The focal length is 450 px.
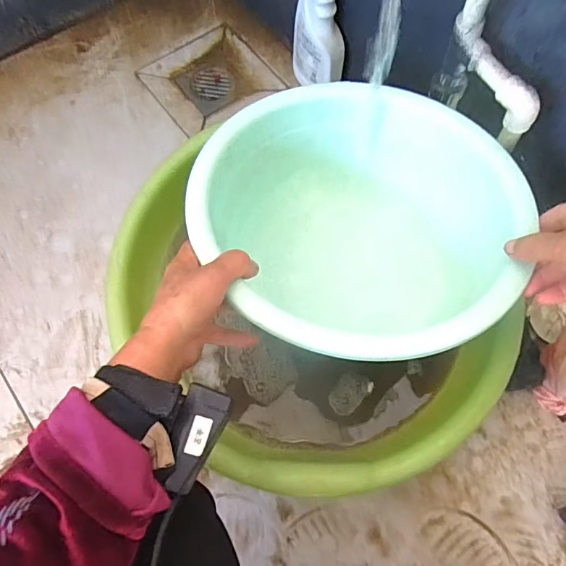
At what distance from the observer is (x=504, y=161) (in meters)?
0.438

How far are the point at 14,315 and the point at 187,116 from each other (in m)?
0.423

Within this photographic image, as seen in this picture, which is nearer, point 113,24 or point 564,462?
point 564,462

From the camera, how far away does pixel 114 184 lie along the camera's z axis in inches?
28.91

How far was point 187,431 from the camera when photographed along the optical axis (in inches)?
11.57

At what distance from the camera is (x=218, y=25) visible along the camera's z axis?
0.860 metres

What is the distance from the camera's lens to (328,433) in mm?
616

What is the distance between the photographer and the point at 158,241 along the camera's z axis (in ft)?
1.695

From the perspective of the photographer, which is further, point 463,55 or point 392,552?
point 392,552

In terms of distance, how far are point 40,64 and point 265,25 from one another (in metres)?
0.417

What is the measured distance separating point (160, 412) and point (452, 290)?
340 millimetres

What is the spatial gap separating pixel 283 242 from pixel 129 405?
0.299m

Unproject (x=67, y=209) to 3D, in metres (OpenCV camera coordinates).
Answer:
(-0.340, -0.116, 0.717)

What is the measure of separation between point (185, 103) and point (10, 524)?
0.720 metres

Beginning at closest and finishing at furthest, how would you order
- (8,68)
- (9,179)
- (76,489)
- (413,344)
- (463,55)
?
(76,489)
(413,344)
(463,55)
(9,179)
(8,68)

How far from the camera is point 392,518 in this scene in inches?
21.94

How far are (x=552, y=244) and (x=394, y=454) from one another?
229 mm

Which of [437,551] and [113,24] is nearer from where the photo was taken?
[437,551]

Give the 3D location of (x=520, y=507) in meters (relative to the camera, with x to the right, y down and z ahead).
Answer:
(0.295, 0.278, 0.564)

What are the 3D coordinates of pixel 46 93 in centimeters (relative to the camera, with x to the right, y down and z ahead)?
(-41.7, -33.4, 80.2)

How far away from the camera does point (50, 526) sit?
232 mm

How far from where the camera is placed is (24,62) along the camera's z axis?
829mm

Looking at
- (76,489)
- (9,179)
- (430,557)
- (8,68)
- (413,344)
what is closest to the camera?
(76,489)
